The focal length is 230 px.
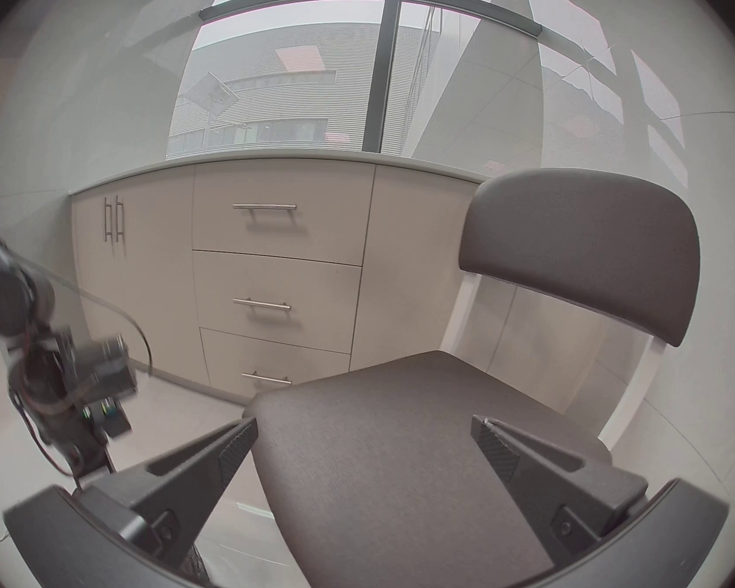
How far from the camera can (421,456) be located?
0.176 m

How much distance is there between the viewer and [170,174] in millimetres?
437

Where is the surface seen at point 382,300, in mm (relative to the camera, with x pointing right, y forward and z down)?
(35, 520, 14)

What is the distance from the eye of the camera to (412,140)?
0.823m

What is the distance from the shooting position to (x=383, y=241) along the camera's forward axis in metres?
0.482

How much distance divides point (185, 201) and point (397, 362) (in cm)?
63.1

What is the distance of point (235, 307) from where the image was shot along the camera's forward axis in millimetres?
535

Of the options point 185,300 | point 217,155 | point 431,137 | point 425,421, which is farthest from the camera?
point 431,137

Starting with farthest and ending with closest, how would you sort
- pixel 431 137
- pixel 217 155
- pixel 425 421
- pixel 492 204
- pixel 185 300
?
pixel 431 137
pixel 185 300
pixel 217 155
pixel 492 204
pixel 425 421

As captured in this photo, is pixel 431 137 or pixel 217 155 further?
pixel 431 137

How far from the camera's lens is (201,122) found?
0.821 meters

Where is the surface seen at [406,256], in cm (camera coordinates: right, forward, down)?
(8.6, 49.0, -8.1)

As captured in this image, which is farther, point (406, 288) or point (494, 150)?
point (494, 150)

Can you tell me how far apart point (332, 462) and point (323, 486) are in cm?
2.4

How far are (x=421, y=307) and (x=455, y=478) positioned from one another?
393mm

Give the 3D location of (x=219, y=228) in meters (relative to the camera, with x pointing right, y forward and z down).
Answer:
(-0.356, 0.478, -0.162)

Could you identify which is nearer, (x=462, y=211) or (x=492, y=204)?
(x=492, y=204)

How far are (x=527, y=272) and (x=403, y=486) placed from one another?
33.7 centimetres

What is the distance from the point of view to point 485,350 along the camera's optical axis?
54.7 cm

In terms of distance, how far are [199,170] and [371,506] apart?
69.7 cm

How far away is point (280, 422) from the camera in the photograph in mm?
192

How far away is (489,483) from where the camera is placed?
14.7cm

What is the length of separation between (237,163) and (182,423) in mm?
810
